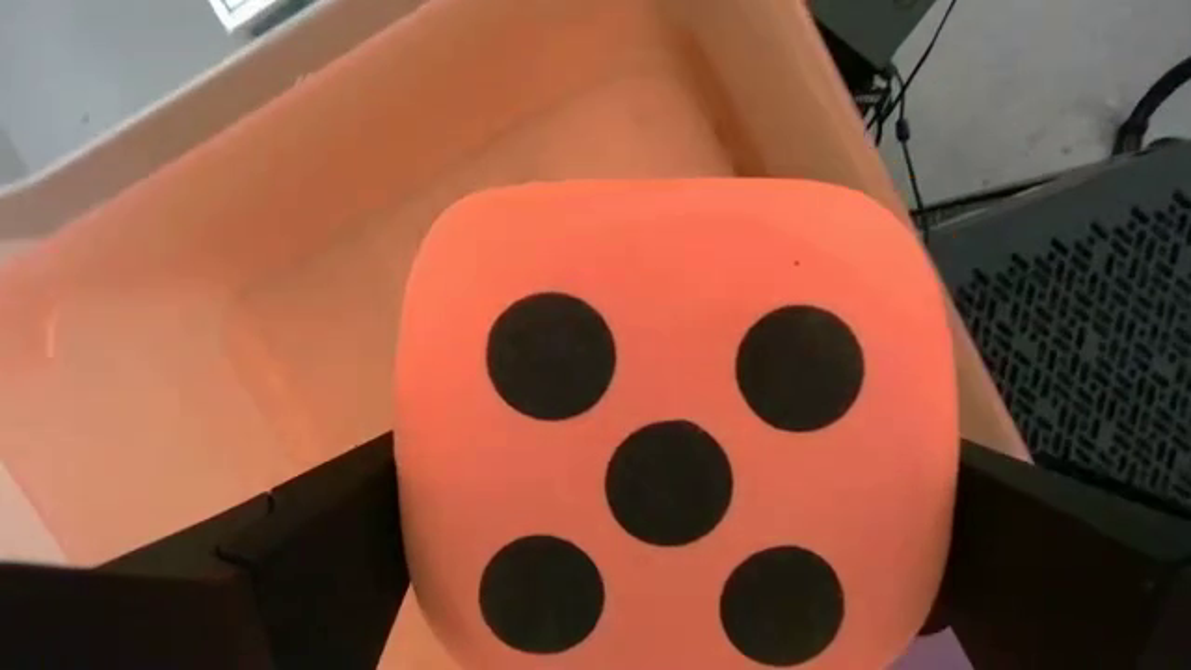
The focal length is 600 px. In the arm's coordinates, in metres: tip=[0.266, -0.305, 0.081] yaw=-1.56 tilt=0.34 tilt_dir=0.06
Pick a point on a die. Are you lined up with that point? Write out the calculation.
Die: pixel (680, 428)
Where the gripper would land: (656, 440)
Gap right in the image ≈ 0.001 m
Gap up in the image ≈ 0.007 m
Image right, in the arm's axes = (cos(yaw), sin(yaw)) = (cos(-1.56), sin(-1.56)) = (0.011, -1.000)
Image up, in the arm's axes = (-sin(yaw), cos(yaw)) = (1.000, 0.011)
Move = gap right * image right + gap up * image up = 0.001 * (0.011, -1.000) + 0.007 * (1.000, 0.011) = (0.007, -0.001) m
Target = tip + move = (0.266, -0.305) + (0.007, -0.001) = (0.273, -0.306) m
Distance to move = sqrt(0.007^2 + (-0.001)^2) = 0.007 m
Lined up (within 0.02 m)? 0.007 < 0.02, so yes
